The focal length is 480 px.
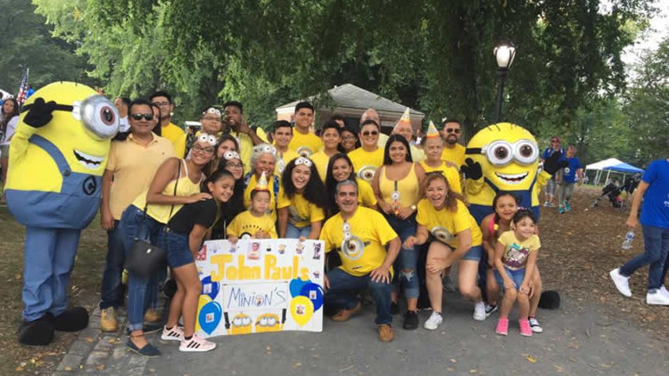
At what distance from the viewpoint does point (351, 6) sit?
375 inches

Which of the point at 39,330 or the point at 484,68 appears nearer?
the point at 39,330

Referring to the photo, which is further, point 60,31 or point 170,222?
point 60,31

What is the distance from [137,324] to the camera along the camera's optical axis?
12.2 feet

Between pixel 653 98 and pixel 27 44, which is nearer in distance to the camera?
pixel 653 98

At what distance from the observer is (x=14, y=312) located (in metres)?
4.24

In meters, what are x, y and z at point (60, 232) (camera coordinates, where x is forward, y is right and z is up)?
(3.84, -2.21, -0.36)

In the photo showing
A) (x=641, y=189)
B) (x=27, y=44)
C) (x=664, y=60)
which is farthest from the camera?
(x=27, y=44)

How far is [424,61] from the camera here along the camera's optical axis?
425 inches

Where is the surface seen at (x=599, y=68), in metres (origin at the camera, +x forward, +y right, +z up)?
(7.83, 4.35, 1.97)

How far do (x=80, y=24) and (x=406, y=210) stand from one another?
1024 inches

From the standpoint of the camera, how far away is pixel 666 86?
21.5 meters

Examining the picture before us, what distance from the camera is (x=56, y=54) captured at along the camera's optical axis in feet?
115

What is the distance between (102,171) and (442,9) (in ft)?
21.2

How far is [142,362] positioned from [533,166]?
4.03 metres

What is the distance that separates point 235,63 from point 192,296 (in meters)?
7.96

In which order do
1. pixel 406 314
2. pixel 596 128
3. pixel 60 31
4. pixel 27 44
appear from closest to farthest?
pixel 406 314 → pixel 60 31 → pixel 27 44 → pixel 596 128

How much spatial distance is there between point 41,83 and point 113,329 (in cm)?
3630

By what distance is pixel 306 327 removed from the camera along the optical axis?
4.25 m

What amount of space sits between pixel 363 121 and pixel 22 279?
13.1ft

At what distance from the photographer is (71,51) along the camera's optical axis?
4316cm

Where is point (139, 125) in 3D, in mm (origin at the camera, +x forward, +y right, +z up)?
(3973, -1625, 524)

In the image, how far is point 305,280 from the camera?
168 inches
